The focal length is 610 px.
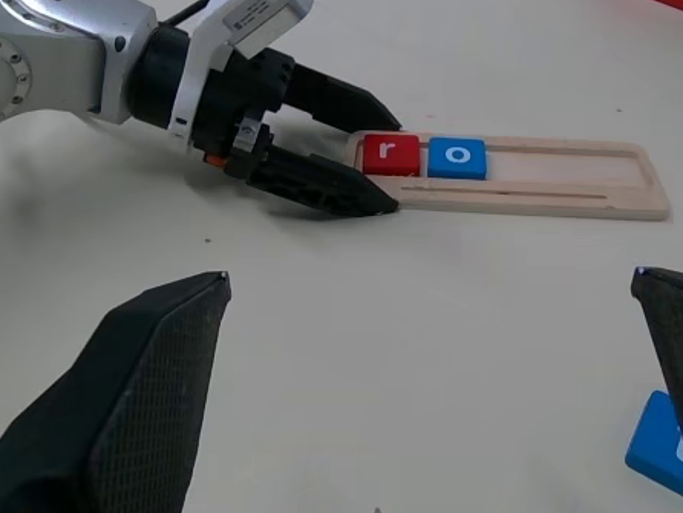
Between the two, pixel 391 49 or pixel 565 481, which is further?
pixel 391 49

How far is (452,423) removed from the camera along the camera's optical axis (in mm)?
223

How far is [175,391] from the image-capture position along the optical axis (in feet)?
0.26

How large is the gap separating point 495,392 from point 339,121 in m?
0.18

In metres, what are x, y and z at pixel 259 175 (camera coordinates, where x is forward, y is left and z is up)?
(0.292, 0.039, 0.039)

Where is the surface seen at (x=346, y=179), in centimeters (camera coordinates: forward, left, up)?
(29.5, -0.3, 3.7)

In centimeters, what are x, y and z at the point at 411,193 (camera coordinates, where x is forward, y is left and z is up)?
(31.6, -3.7, 3.3)

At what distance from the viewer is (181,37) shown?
28.7cm

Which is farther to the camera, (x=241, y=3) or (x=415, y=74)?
(x=415, y=74)

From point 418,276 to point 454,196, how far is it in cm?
5.9

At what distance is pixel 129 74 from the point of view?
0.28 metres

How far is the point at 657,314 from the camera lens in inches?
3.71

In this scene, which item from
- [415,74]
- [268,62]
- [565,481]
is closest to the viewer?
[565,481]

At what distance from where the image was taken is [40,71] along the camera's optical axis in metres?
0.27

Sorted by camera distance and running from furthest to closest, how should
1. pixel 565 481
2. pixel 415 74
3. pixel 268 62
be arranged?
pixel 415 74 → pixel 268 62 → pixel 565 481

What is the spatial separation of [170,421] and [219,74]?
227 mm

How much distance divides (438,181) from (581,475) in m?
0.17

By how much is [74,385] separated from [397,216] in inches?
9.92

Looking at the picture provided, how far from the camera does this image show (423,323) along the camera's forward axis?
0.26m

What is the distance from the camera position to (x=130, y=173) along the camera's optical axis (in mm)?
334

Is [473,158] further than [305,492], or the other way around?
[473,158]

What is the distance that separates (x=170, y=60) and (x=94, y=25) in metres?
0.04

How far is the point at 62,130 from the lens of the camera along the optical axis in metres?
0.36
